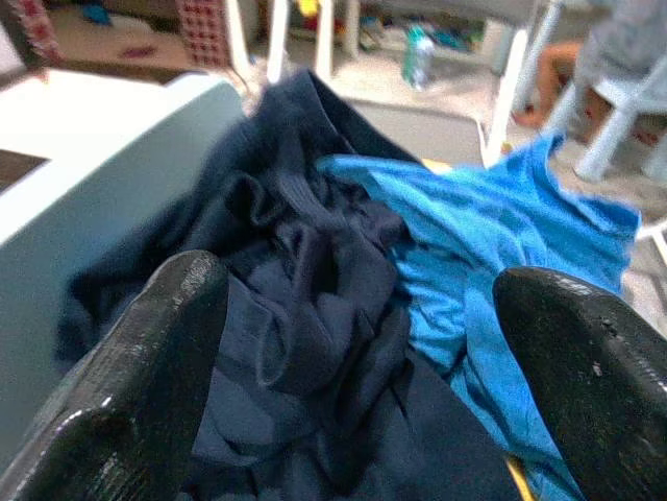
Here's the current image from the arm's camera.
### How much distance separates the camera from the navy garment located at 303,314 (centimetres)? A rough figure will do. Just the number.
15

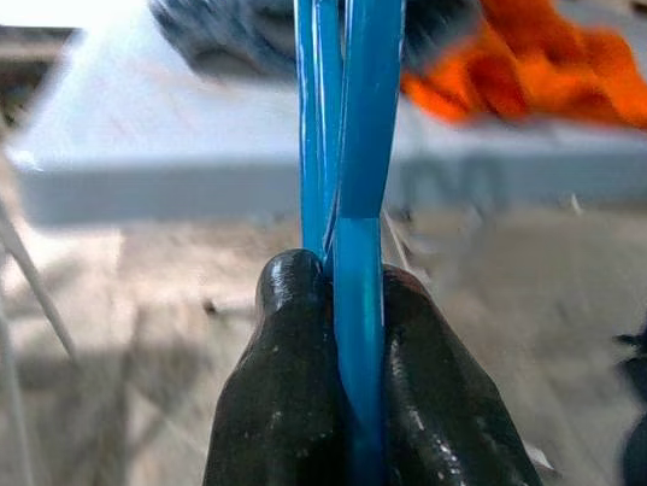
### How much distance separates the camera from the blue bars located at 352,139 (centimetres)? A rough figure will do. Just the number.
7

